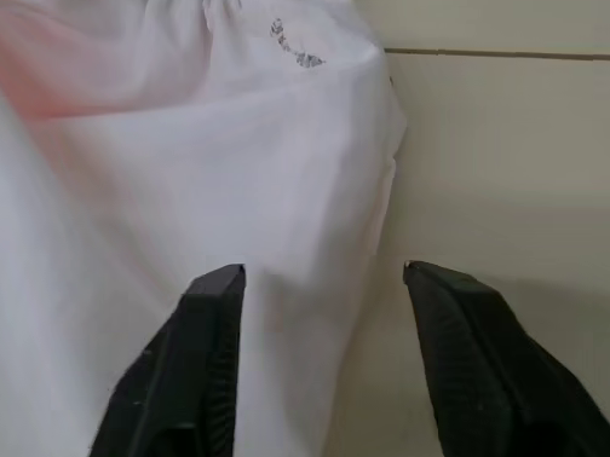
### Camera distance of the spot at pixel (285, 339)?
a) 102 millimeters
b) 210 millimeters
a

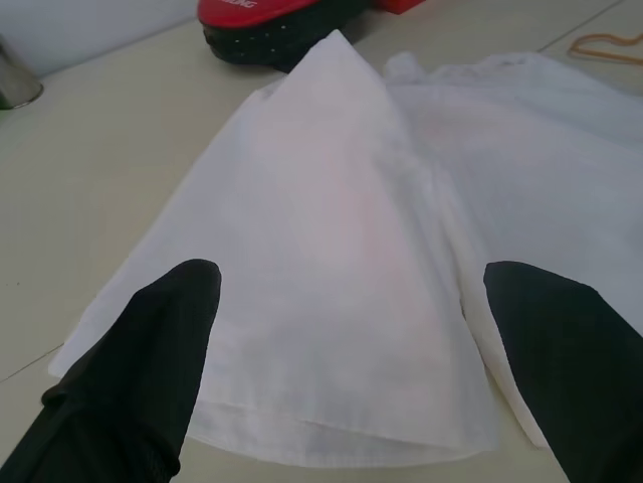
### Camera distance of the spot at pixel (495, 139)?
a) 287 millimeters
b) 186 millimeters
a

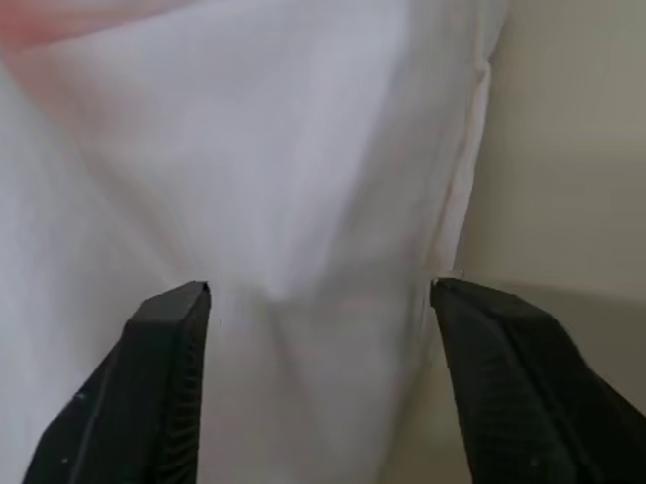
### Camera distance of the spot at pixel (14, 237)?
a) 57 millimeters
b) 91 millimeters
b

